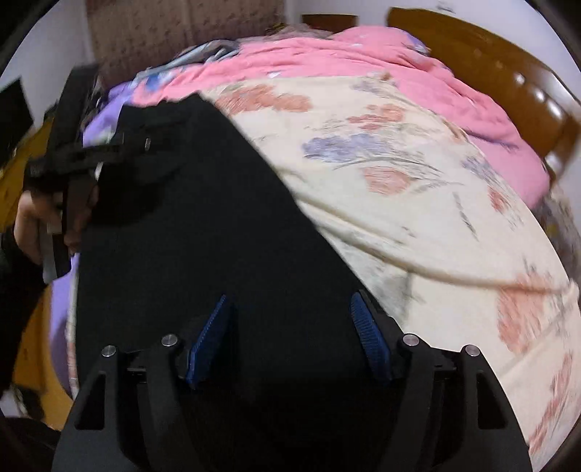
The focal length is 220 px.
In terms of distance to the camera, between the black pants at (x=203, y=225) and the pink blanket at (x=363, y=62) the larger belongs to the pink blanket.
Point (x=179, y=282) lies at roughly 14 cm from the camera.
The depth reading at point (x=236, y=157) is 21 cm.
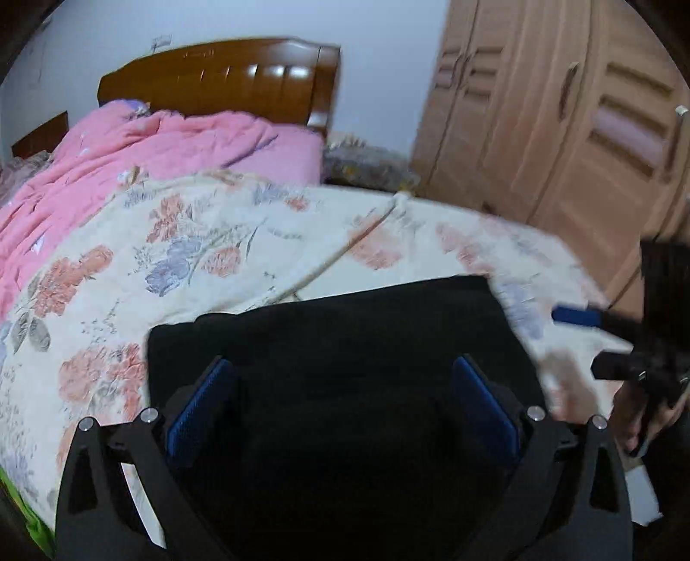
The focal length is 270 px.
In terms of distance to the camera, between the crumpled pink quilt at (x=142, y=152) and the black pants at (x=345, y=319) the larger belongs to the crumpled pink quilt.
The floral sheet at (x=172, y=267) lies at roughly 28 cm from the camera.
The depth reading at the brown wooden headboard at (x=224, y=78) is 109 cm.
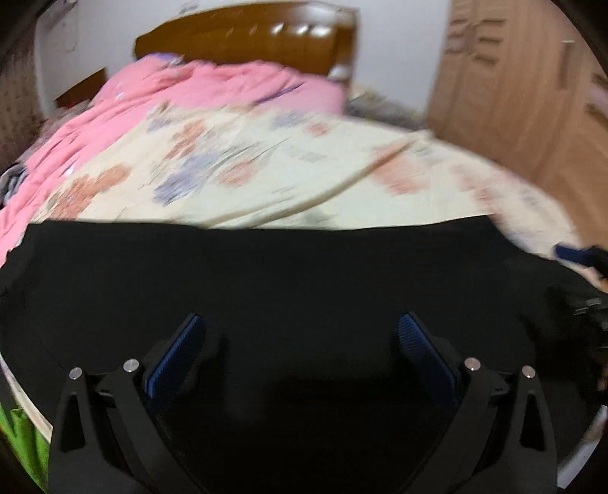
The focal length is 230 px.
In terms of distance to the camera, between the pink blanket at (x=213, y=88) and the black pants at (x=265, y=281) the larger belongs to the pink blanket.
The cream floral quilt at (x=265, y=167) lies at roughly 27 cm from the camera.
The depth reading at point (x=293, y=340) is 14 cm.
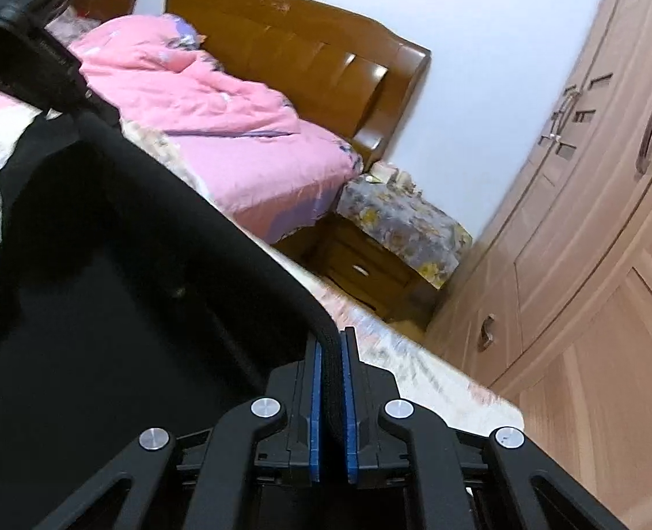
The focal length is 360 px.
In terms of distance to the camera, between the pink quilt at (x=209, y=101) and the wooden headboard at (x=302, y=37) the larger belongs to the wooden headboard.
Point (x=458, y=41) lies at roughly 128 cm from the camera.
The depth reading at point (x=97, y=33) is 123 cm.
